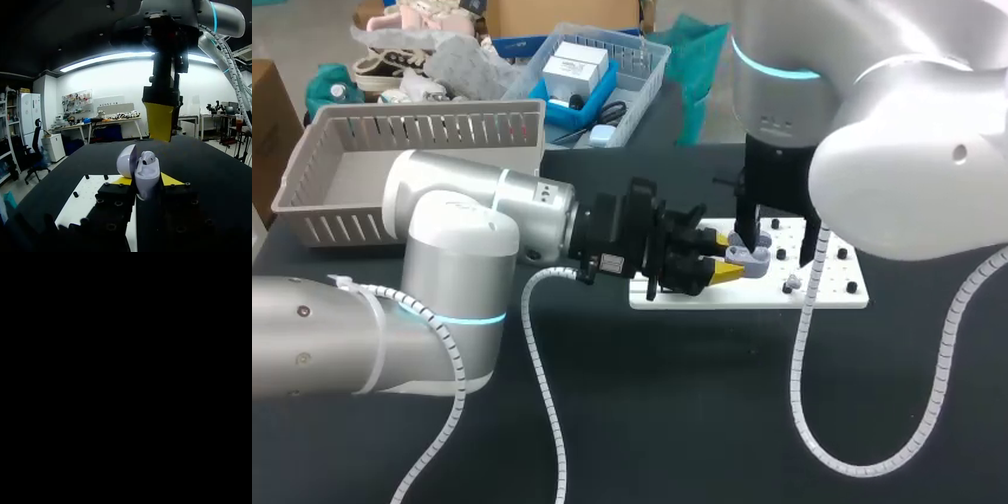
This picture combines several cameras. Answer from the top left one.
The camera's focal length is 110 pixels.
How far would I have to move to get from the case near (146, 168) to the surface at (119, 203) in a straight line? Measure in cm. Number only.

4.6

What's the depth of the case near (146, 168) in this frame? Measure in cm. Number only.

10.1

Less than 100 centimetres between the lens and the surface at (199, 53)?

no

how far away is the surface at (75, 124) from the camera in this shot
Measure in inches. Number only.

117.3

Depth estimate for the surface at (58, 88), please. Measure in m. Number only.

3.264

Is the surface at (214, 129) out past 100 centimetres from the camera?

yes

